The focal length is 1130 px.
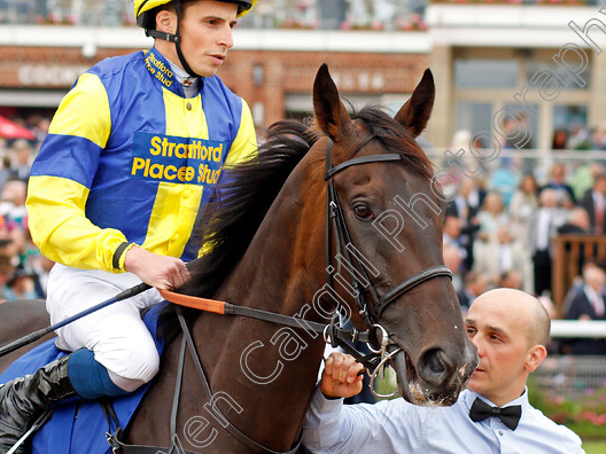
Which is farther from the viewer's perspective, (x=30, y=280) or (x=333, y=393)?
(x=30, y=280)

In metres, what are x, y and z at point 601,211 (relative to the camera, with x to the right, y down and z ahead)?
(3.37, -0.17, 12.92)

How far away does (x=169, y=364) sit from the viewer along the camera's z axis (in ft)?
9.70

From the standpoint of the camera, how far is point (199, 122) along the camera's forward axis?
321 centimetres

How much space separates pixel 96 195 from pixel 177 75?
16.1 inches

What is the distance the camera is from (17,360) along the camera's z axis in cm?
336

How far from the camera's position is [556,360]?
424 inches

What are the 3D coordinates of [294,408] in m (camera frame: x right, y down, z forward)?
(-0.02, 0.45, 2.79)

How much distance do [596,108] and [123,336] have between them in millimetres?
19987

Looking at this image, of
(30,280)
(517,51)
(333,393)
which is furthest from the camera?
(517,51)

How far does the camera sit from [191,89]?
10.6ft

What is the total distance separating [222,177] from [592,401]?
8.60 metres

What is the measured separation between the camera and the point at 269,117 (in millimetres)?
22221

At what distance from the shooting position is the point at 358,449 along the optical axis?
2.94 meters

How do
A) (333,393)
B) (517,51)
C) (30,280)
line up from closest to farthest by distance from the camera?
(333,393) → (30,280) → (517,51)

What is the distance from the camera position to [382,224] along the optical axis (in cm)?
253

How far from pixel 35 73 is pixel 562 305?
13.6 m

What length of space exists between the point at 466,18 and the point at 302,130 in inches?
721

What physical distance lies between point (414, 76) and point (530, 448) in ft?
62.4

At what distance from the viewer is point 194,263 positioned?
9.96ft

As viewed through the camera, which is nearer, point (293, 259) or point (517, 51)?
point (293, 259)

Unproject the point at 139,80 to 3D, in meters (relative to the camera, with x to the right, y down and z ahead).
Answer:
(-0.45, -0.41, 3.13)

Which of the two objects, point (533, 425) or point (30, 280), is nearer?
point (533, 425)
